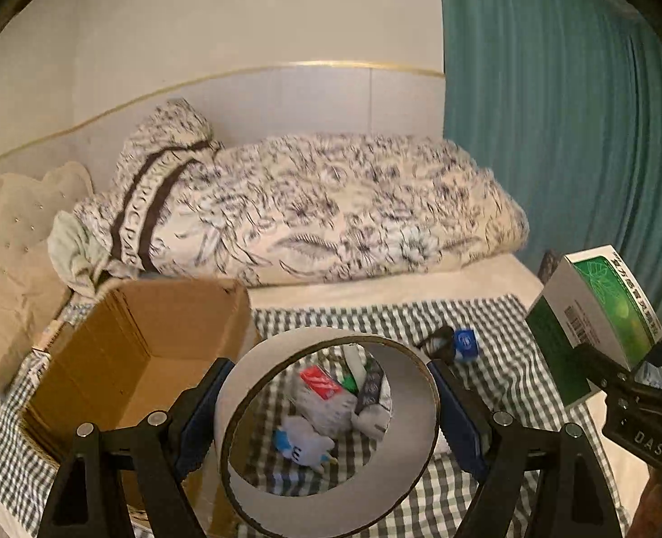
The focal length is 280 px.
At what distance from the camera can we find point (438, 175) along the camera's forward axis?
26.21 inches

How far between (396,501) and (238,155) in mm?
878

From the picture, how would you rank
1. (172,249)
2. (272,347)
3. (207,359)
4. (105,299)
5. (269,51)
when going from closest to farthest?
(272,347)
(105,299)
(207,359)
(172,249)
(269,51)

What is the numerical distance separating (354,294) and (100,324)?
45.6 cm

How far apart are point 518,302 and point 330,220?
16.71 inches

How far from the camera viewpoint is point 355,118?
3.582 ft

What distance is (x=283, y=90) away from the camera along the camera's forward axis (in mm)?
1028

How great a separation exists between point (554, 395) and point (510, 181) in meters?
1.29

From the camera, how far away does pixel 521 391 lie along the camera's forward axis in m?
0.32

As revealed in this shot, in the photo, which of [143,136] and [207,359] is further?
[143,136]

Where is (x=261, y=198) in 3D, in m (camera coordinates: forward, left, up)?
(0.564, 0.145, 0.150)

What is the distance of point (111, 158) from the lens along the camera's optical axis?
44.92 inches

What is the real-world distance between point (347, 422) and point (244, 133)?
123.2 cm

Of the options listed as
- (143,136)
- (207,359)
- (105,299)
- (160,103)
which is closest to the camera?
(105,299)

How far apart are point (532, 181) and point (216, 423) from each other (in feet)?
5.57

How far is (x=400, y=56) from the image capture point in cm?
92.7

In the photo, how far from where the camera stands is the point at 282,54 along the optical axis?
3.080 ft

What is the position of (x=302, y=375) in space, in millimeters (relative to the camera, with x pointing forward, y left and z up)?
(314, 33, -127)

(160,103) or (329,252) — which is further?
(160,103)

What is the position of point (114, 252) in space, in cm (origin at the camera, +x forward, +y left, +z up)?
(50.8, 50.6, 5.0)

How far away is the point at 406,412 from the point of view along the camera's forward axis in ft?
0.36

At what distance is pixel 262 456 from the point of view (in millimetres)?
266

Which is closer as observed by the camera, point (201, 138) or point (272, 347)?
point (272, 347)
